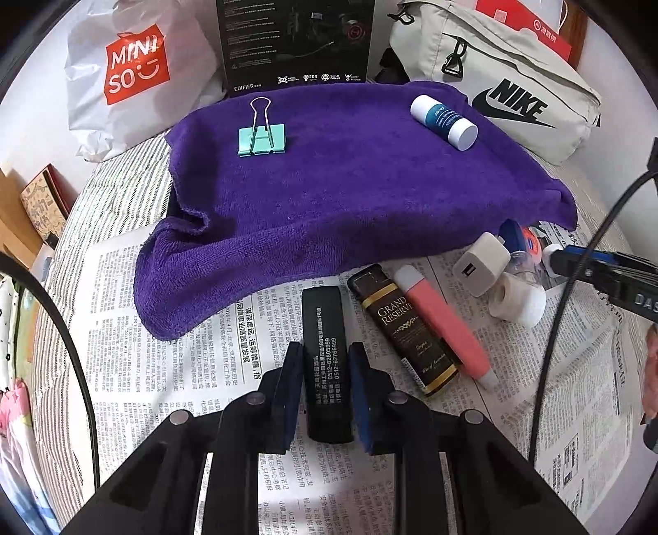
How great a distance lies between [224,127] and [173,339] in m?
0.21

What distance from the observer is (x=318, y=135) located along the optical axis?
21.2cm

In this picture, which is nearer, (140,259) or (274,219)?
(140,259)

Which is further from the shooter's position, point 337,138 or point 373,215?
point 337,138

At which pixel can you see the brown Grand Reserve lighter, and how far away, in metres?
(405, 329), 0.122 metres

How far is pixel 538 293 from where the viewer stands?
11.3cm

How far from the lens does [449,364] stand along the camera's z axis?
4.47 inches

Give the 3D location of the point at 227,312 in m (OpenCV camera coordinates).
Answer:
(-0.055, 0.015, 0.136)

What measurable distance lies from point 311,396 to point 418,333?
0.06 metres

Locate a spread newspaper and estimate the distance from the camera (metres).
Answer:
[173,371], 0.118 metres

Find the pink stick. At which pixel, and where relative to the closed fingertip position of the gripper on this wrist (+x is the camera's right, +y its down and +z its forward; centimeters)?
[444,325], offset (6.4, -1.3, -0.8)

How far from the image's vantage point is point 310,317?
125mm

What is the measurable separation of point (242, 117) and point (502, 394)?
1.040ft

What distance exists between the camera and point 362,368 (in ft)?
0.32

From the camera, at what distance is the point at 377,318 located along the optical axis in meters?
0.13

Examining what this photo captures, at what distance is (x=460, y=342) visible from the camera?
118 millimetres

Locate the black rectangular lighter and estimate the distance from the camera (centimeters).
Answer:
[327,362], 11.3 centimeters

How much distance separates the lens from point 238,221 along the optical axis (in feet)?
0.53

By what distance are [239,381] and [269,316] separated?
3.9 centimetres

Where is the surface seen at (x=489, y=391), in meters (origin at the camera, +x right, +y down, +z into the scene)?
(0.094, 0.060, 0.112)

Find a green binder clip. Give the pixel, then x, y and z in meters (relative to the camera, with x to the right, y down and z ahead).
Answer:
[262,140], at (-0.054, -0.126, 0.189)

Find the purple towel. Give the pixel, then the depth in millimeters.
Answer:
[350,198], 171 millimeters

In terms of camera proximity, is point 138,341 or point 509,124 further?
point 509,124
